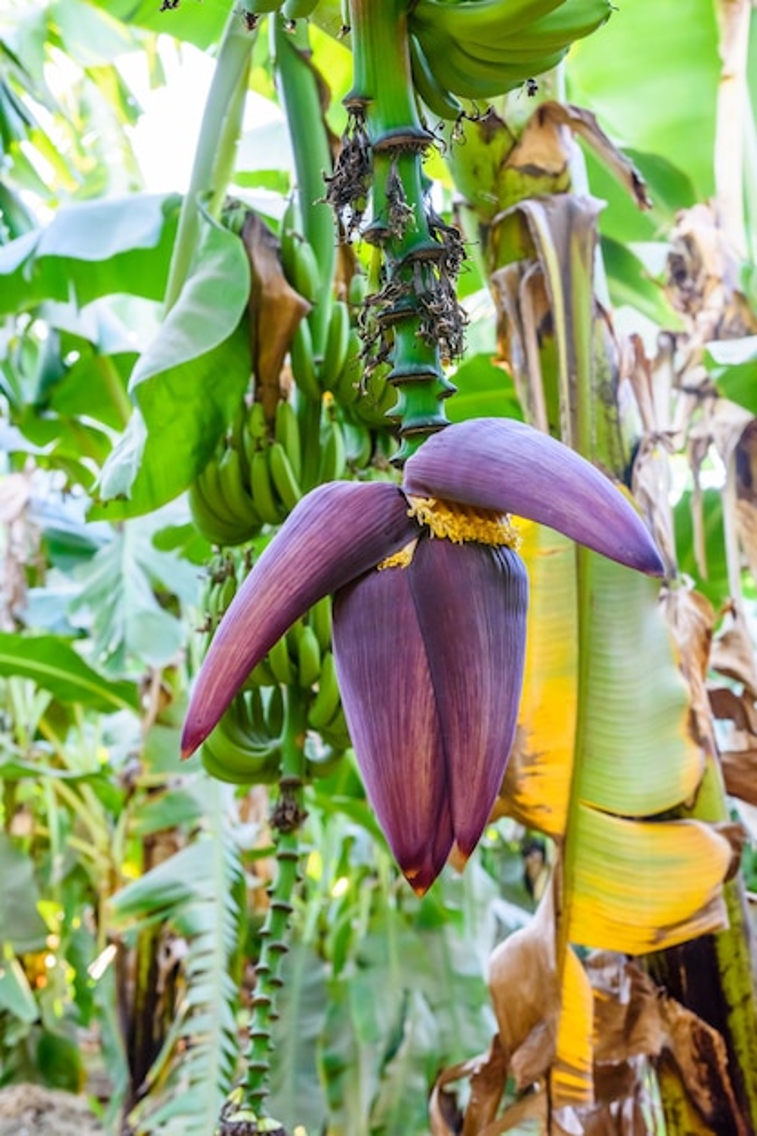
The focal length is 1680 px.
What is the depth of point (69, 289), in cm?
253.2
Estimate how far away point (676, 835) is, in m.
1.831
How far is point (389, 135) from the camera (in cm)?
110.8
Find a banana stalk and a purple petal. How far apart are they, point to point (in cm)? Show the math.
Banana stalk: at (273, 930), depth ≈ 195.7 cm
Purple petal: at (393, 721), depth ≈ 105.0 cm
Gap across the image ≈ 35.2 cm
Depth gap = 195.7 − 105.0 = 90.7 cm
Straight-line distance = √(gap across the image² + depth gap²) = √(35.2² + 90.7²) = 97.3 cm
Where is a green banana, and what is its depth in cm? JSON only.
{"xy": [478, 69], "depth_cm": 120.3}
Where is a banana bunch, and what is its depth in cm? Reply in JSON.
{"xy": [273, 461], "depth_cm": 199.3}
